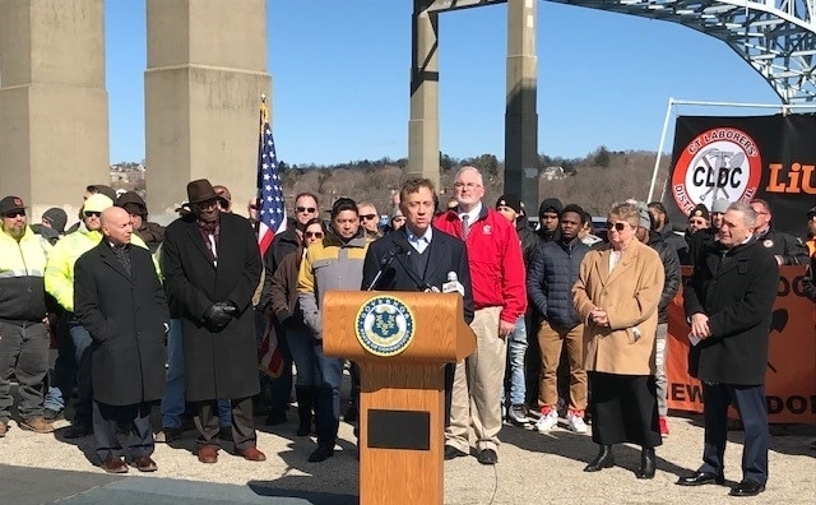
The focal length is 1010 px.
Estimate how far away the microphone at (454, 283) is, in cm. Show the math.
Edge pixels: (449, 271), (463, 296)
True size across the view ~ 16.7 cm
Size in the image = sqrt((463 - 449)**2 + (296 - 271)**2) = 29 px
Distance from the camera = focal length * true size / size in the image = 1010 * 16.7 / 29 = 581.6 cm
